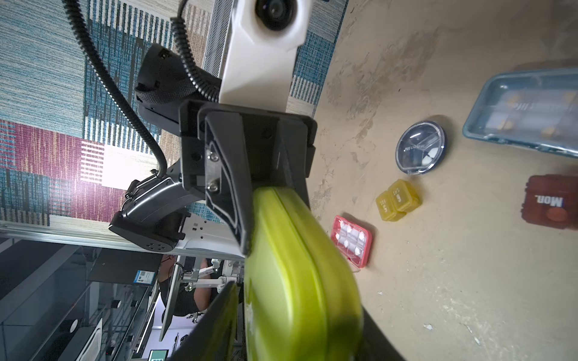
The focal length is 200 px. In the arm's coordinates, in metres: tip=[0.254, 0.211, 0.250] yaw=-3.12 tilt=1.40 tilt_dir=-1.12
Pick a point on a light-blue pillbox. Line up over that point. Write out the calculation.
Light-blue pillbox: at (525, 109)
Spot straight below the gripper: (556, 319)
Error right in the picture ≈ 0.076 m (as if seen from straight overhead; perspective puts the point's pixel left of the landing spot)
Error up in the picture ≈ 0.155 m
Picture right, in the arm's axes = (cos(yaw), sin(yaw)) = (cos(-3.12), sin(-3.12)) = (-1.000, -0.022)
Picture up, in the arm's axes = (-sin(yaw), cos(yaw)) = (0.022, -1.000)
Move = error right × picture right + error up × picture up = 0.076 × (-1.000, -0.022) + 0.155 × (0.022, -1.000) = (-0.073, -0.157) m
Target = tip + move = (0.254, 0.211) + (-0.073, -0.157) = (0.181, 0.054) m
Distance to move = √((-0.073)² + (-0.157)²) = 0.173 m
Already lined up (within 0.02 m)? 0.173 ≥ 0.02, so no
